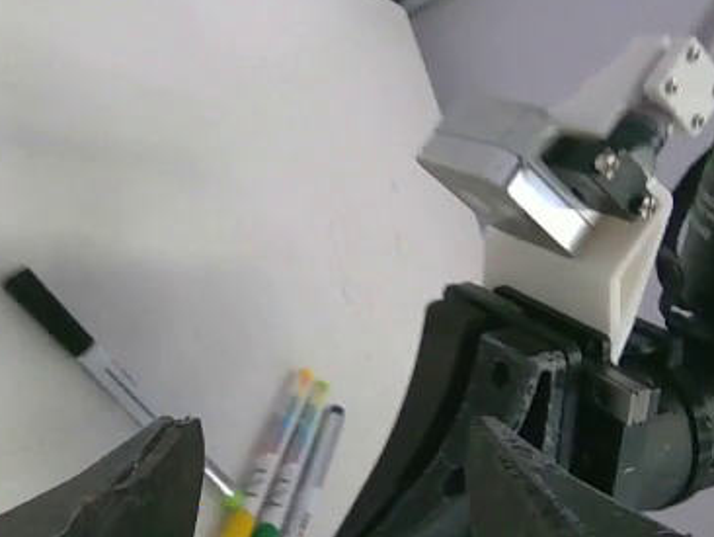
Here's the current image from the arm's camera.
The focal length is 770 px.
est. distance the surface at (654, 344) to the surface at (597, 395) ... 60mm.
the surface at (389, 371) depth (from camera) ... 512mm.
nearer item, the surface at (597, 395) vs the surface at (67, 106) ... The surface at (597, 395).
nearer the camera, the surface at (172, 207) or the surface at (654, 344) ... The surface at (654, 344).
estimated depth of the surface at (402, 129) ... 681mm.
